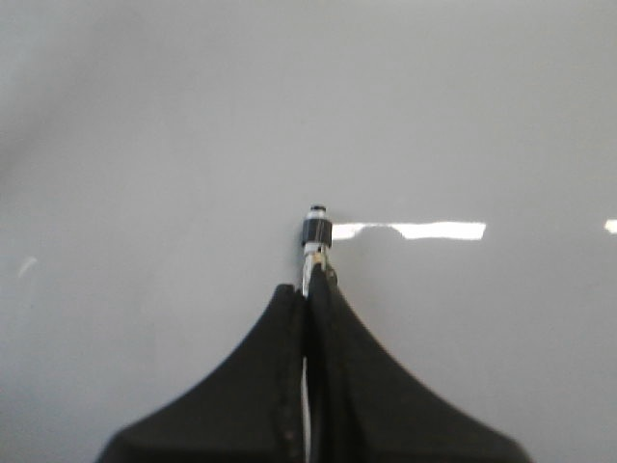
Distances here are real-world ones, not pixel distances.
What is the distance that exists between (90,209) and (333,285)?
0.340 meters

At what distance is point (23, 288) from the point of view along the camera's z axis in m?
0.388

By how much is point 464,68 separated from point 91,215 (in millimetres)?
341

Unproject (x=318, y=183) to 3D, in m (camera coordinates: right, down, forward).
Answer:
(0.008, -0.022, 0.399)

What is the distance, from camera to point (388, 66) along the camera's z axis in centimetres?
41.2

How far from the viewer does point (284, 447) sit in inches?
2.24

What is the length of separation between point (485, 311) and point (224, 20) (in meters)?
0.331

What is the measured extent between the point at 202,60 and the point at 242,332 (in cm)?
23.4

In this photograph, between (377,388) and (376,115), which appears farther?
(376,115)

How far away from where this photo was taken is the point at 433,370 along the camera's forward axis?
1.241 ft

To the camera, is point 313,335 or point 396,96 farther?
point 396,96

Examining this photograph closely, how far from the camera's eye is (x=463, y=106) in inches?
16.04

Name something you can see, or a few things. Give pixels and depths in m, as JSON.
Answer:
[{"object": "thin marker", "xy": [316, 231], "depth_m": 0.371}, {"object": "bare board", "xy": [146, 144], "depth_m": 0.405}]

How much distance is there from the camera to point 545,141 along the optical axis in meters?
0.403

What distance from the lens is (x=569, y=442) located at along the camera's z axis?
371mm

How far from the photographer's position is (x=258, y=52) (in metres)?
0.414

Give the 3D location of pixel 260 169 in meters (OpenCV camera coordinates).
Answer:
(-0.041, -0.035, 0.401)
